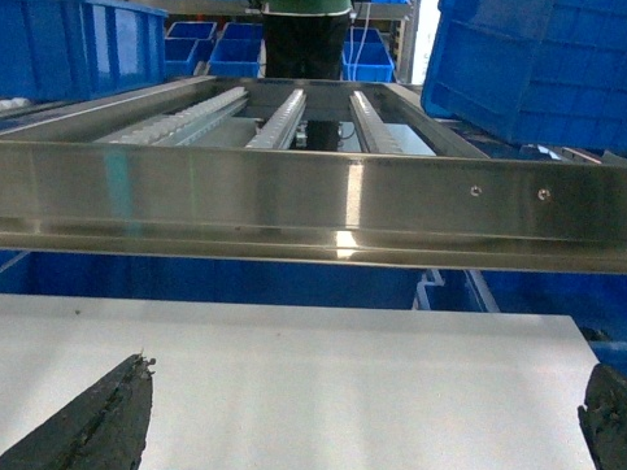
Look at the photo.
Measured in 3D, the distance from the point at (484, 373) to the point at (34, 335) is 414 millimetres.
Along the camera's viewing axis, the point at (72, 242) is 459 millimetres out.
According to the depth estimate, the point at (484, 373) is 459 millimetres from the camera.
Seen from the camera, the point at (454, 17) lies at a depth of 605 millimetres.
